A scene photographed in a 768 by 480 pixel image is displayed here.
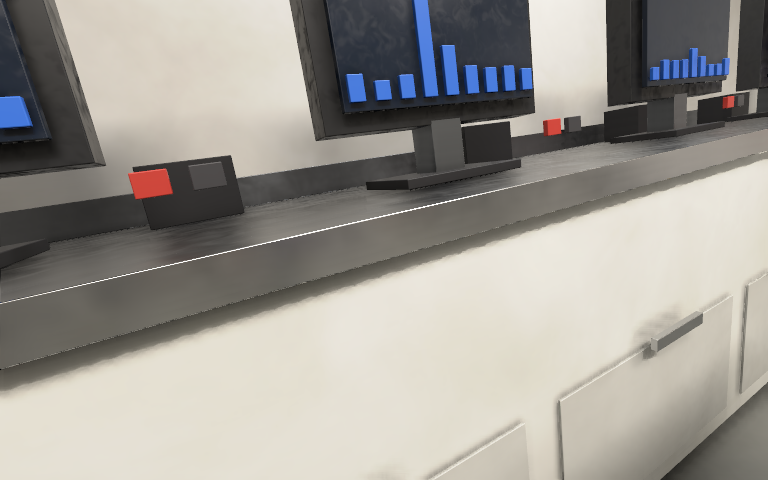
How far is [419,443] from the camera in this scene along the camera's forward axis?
0.59m

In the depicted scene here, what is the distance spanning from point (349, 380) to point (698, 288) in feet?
3.30

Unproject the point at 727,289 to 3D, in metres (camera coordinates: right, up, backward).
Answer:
(1.005, -0.145, -1.041)

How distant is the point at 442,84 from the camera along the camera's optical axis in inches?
28.57

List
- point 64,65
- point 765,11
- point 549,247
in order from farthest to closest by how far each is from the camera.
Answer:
point 765,11, point 549,247, point 64,65

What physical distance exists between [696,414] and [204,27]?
1825 millimetres

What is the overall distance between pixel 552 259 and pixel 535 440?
0.37 metres

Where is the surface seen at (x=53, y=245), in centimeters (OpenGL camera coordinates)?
(-74.2, -1.2, -79.8)

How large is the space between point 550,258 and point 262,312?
0.53m

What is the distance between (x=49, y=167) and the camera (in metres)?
0.49

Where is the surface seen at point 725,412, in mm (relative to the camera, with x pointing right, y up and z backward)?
(1101, -556, -1147)

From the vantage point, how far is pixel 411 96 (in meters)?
0.69

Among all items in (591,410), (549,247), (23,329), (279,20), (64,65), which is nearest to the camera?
(23,329)

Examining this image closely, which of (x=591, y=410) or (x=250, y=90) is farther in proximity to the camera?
(x=250, y=90)

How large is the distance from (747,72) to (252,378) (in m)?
2.07

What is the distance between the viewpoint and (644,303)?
84.7cm

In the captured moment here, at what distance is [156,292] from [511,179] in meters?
0.60

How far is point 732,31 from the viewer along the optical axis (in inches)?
94.40

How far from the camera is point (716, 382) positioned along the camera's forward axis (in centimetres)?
106.3

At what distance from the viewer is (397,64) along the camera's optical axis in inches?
26.62

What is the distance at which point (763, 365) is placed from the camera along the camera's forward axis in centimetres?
121.9
